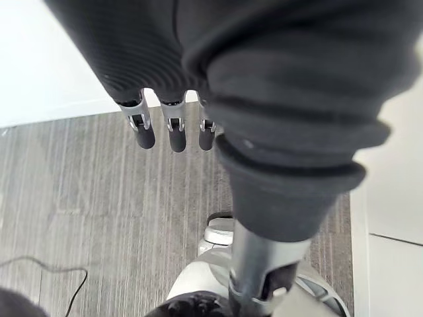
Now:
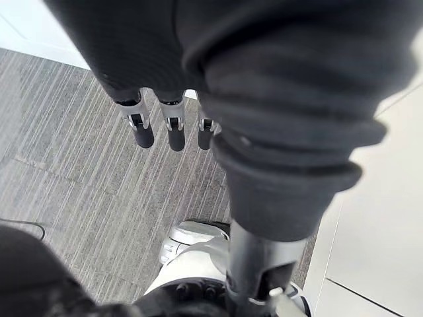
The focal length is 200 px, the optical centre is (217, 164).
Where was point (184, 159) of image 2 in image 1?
[190, 163]
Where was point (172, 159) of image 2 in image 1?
[180, 166]
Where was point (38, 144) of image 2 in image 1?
[70, 195]
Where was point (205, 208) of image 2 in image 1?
[223, 202]
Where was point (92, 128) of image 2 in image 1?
[106, 164]
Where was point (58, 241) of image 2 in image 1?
[109, 272]
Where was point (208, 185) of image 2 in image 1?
[219, 179]
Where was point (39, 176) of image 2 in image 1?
[78, 221]
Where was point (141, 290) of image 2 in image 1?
hidden
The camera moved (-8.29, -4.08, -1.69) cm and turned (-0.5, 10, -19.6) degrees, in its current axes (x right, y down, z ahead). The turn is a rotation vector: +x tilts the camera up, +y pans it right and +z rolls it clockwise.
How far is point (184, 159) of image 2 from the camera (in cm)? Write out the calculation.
Match in image 1: (190, 163)
Lens distortion: small
Without the rotation = (190, 163) rotated by (0.5, -10, 19.6) degrees = (156, 146)
Parallax in x = 156 − 184 = -28 px
Pixels from centre = 156 − 217 = -61 px
Depth = (focal length × move right − pixels from centre × move ahead) / parallax = (200 × (-8.29) − (-61) × (-1.69)) / (-28) = (-1658 − 103.09) / (-28) = -1761.09 / (-28) = 62.9 cm
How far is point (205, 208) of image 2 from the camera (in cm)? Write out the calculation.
Match in image 1: (223, 202)
Lens distortion: small
Without the rotation = (223, 202) rotated by (0.5, -10, 19.6) degrees = (176, 195)
Parallax in x = 176 − 205 = -29 px
Pixels from centre = 176 − 217 = -41 px
Depth = (focal length × move right − pixels from centre × move ahead) / parallax = (200 × (-8.29) − (-41) × (-1.69)) / (-29) = (-1658 − 69.29) / (-29) = -1727.29 / (-29) = 59.6 cm
